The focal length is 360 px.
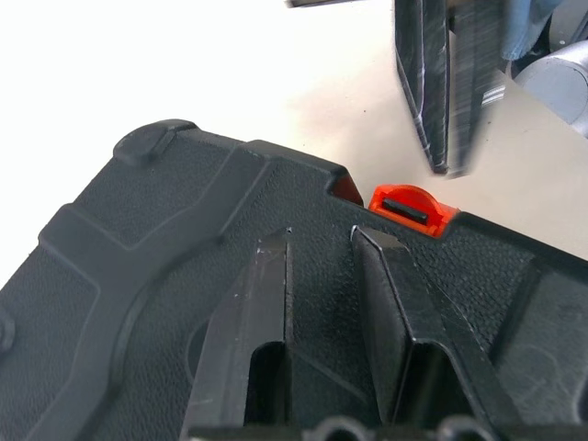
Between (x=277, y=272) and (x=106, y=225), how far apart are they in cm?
9.3

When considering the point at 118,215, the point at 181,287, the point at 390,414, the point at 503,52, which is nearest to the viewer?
the point at 390,414

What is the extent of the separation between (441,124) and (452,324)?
5.8cm

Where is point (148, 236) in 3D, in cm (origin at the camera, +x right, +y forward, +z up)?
(-5.1, 12.8, -0.5)

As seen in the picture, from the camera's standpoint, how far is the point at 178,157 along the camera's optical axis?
14.2cm

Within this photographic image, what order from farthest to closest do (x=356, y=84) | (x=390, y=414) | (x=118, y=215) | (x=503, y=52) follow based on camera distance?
(x=356, y=84) > (x=118, y=215) > (x=503, y=52) > (x=390, y=414)

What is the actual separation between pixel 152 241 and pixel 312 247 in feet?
0.190

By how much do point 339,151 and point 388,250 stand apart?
0.339 feet

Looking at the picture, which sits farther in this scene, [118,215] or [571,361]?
[118,215]

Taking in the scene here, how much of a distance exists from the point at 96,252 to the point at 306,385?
9.2 centimetres

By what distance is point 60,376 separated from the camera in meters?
0.114

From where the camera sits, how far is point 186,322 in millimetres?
107

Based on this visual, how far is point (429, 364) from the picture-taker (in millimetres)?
60

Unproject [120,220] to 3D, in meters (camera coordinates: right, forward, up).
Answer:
(-0.065, 0.137, 0.000)

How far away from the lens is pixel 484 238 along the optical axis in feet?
0.305

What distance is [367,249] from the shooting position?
85mm

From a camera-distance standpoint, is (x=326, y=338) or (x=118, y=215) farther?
(x=118, y=215)

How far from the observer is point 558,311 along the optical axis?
0.080m

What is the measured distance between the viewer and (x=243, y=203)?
12.1 centimetres

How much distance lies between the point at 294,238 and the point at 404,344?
0.177ft

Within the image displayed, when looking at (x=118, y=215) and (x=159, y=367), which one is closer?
(x=159, y=367)

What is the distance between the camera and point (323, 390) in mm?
88

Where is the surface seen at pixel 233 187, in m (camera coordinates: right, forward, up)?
(-0.020, 0.125, 0.012)
